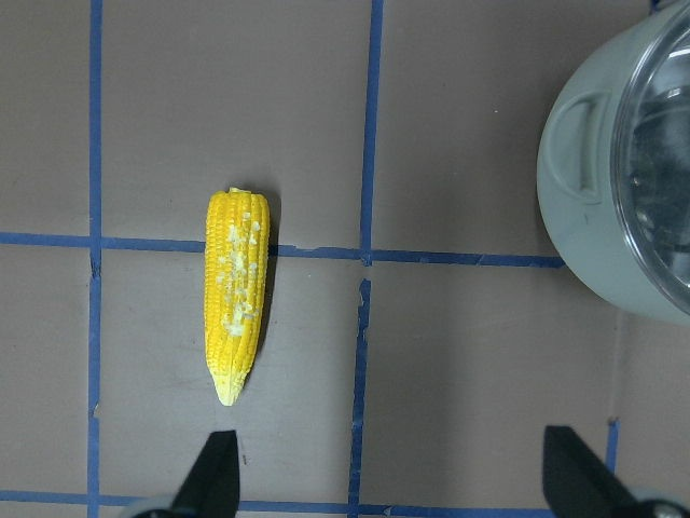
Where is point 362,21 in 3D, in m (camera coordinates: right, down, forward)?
(0.013, -0.206, 0.430)

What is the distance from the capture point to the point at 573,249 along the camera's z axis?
388mm

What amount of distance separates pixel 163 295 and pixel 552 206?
337 mm

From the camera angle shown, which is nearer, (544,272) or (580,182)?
(580,182)

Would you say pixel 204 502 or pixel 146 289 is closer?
pixel 204 502

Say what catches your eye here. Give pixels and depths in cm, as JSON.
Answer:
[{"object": "corn", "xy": [238, 308], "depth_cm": 40.1}]

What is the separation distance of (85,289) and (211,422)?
164 mm

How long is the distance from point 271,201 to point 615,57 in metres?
0.284

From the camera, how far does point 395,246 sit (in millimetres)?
447

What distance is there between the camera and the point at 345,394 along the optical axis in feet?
1.498

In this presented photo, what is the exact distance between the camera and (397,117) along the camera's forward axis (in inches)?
17.22

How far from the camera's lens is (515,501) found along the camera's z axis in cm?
46.9

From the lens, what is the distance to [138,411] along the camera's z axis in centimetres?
45.3

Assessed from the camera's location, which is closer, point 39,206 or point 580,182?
point 580,182

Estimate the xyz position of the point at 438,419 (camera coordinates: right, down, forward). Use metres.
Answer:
(0.083, 0.146, 0.460)

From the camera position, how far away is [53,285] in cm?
44.2

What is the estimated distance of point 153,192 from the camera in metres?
0.438

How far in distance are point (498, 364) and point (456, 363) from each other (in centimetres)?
3.9
